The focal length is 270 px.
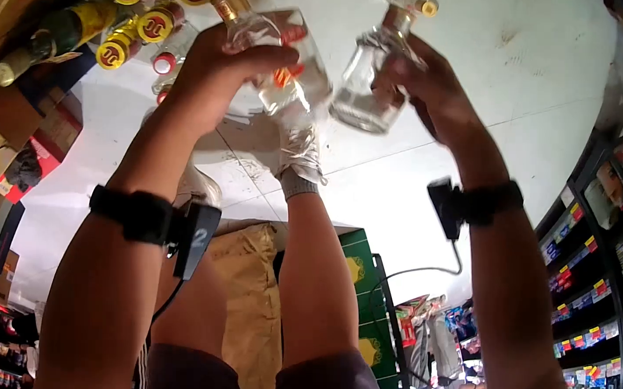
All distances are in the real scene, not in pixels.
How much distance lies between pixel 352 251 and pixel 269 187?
383mm

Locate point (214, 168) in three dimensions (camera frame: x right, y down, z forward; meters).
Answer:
(-0.229, -0.064, 0.609)

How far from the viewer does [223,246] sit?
2.508 ft

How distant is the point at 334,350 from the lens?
30.9 centimetres

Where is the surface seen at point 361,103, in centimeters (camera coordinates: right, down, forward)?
(5.3, -9.3, 26.4)

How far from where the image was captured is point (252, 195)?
711mm

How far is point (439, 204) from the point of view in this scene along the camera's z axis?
28.4cm

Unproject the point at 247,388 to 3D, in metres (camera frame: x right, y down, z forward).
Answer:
(-0.173, 0.592, 0.646)

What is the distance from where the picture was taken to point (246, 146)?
1.909ft

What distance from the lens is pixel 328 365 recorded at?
0.979 feet

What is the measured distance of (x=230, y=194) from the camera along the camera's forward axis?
687 millimetres

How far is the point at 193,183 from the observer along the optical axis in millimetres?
528

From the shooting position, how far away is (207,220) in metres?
0.215
